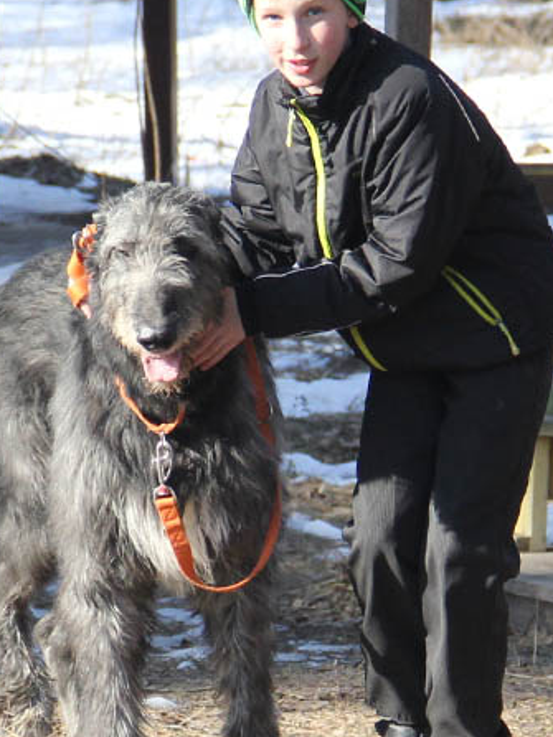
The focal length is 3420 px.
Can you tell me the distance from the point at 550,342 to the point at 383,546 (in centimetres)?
55

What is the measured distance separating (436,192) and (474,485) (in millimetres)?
674

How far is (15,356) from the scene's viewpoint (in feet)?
27.7

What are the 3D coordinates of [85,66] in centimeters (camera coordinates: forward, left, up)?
(3159, 177, 280)

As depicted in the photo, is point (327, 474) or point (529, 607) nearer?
point (529, 607)

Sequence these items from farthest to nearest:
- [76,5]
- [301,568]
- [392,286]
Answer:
[76,5] > [301,568] > [392,286]

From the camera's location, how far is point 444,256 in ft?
21.6

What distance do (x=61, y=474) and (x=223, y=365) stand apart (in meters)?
0.57

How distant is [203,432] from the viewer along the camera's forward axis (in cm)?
687

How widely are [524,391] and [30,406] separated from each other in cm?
183

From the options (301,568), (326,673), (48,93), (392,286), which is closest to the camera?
(392,286)

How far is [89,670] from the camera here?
280 inches

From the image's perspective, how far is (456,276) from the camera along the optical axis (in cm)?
682

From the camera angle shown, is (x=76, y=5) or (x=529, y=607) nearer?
(x=529, y=607)

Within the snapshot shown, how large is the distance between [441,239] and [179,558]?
887mm

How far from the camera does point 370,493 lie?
279 inches

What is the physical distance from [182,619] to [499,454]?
4.14 metres

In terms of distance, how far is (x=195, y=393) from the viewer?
6821mm

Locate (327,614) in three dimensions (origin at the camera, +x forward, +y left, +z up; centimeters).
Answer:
(1083, -16, -78)

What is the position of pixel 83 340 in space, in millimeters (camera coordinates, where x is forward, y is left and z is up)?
(7243, 410, 59)

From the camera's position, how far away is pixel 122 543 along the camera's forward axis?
7.06 metres

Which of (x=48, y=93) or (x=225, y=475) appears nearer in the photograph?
(x=225, y=475)

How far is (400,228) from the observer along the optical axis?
255 inches
